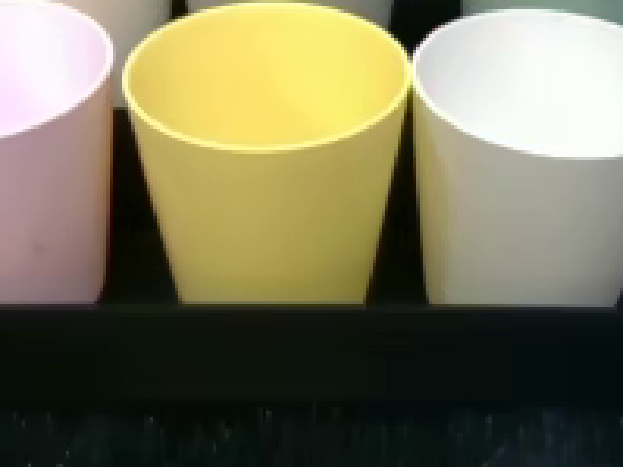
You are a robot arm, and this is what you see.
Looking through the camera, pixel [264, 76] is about 29.2 centimeters away.
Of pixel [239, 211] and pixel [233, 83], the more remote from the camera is pixel [233, 83].
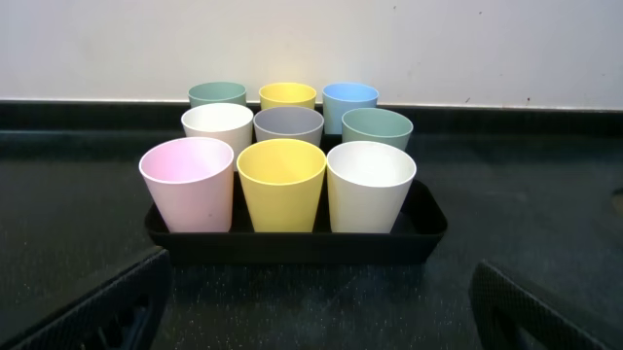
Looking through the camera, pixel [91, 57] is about 43.6 centimeters away.
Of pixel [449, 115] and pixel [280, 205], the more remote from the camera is pixel [449, 115].
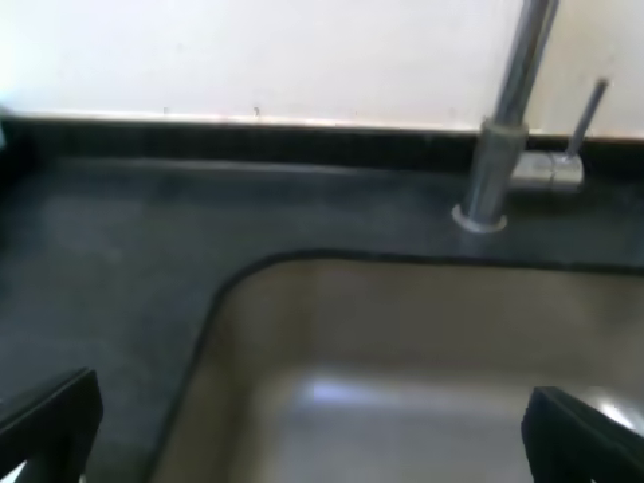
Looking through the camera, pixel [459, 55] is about 43.2 centimeters away.
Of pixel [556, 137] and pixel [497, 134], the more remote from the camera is pixel [556, 137].
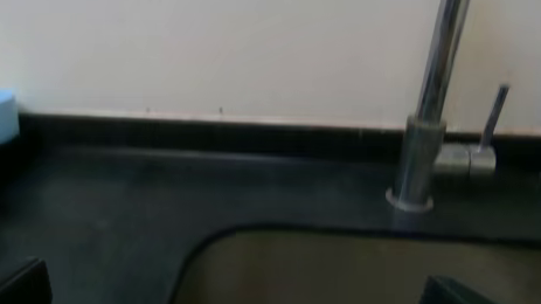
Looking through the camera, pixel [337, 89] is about 49.7 centimeters away.
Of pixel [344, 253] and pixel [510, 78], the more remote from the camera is pixel [510, 78].
